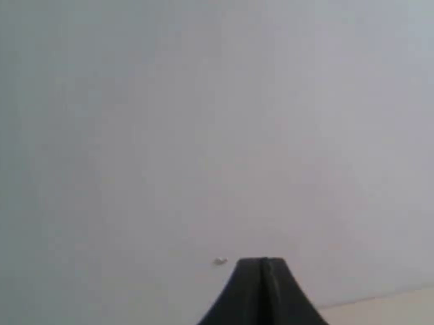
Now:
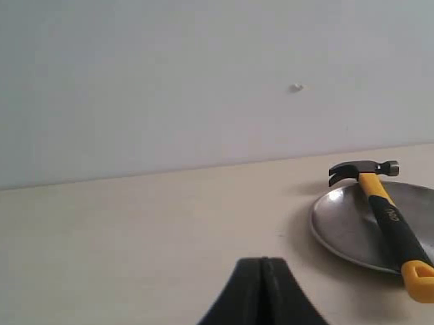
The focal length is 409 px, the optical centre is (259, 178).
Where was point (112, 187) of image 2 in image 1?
out of view
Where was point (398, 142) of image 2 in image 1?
[321, 302]
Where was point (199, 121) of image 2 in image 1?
[128, 298]
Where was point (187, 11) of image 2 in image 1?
[119, 200]
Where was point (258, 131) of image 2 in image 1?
[188, 303]
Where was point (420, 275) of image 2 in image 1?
out of view
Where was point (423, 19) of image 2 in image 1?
[325, 197]
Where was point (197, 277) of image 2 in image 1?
out of view
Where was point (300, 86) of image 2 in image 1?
[224, 260]
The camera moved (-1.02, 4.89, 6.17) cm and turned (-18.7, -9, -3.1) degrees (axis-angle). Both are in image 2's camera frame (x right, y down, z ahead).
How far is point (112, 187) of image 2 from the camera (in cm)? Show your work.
In image 1: out of view, so can't triangulate
Depth ≈ 65.7 cm
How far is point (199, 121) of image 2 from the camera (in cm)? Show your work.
In image 1: (128, 298)
Lens distortion: small
With the camera's turn undone = (128, 298) rotated by (18.7, 9, 3.1) degrees = (198, 154)
Parallax in y = 154 - 121 = 33 px
Pixels from centre = 154 - 178 = -24 px
Depth = (focal length × move down - pixels from centre × move ahead) / parallax = (409 × 4.89 - (-24) × 6.17) / 33 = (2000.01 - (-148.08)) / 33 = 2148.09 / 33 = 65.1 cm
